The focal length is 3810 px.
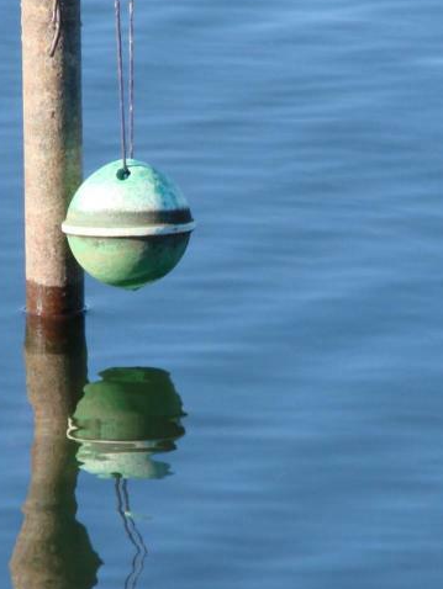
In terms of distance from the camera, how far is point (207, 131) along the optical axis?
2106 cm

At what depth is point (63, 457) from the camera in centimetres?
1463

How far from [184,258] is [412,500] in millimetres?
4820

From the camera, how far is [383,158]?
797 inches

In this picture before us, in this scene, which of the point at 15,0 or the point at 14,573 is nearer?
the point at 14,573

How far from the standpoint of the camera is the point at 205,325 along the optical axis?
16797mm

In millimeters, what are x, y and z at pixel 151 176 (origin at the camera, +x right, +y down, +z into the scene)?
(-285, -477, 15437)

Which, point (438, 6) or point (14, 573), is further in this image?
point (438, 6)

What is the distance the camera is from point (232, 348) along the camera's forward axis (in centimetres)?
1630

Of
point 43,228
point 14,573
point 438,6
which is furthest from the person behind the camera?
point 438,6

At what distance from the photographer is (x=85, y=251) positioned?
15.5 m

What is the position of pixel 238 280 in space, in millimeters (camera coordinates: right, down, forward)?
(80, -66, 17657)

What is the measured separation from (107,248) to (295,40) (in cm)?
847

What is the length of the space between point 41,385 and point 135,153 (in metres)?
4.67

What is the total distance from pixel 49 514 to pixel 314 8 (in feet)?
37.1

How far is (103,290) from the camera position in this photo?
17.8 meters

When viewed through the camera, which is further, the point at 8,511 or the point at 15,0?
the point at 15,0

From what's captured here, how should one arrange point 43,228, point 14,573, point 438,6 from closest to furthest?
point 14,573 → point 43,228 → point 438,6

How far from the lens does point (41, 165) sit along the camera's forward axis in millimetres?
15951

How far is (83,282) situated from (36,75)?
4.18 feet

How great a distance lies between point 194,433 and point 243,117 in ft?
21.8

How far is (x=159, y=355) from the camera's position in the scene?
16249mm

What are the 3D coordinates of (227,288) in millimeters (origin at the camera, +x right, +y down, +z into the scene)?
(28, -25, 17500)
